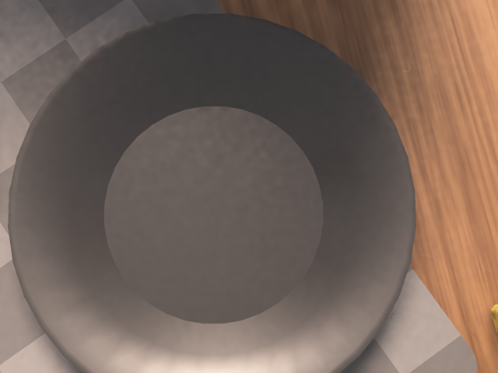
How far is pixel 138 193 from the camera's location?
1.128 ft

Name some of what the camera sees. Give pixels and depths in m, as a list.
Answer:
- plate (212,203): 0.344 m

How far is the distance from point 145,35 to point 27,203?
0.08 metres

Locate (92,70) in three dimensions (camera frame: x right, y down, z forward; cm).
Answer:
(-6.4, -4.8, 33.6)

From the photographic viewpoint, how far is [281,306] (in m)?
0.34

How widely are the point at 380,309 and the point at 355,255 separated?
0.03 m

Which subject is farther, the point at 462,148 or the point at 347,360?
the point at 462,148

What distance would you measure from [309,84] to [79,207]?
10.8cm

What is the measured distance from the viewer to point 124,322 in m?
0.33

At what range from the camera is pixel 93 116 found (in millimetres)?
339

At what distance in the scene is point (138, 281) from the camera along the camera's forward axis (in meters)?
0.34

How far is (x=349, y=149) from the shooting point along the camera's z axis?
339mm

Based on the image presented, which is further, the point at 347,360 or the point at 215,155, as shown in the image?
the point at 215,155

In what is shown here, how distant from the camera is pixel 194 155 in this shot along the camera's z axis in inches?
13.63

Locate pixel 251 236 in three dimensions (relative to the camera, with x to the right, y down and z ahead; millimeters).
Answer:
(1, 21, 342)

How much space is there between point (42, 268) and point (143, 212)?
4.7cm

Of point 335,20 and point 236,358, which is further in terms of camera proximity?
point 335,20

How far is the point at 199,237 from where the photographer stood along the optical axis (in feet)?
1.12
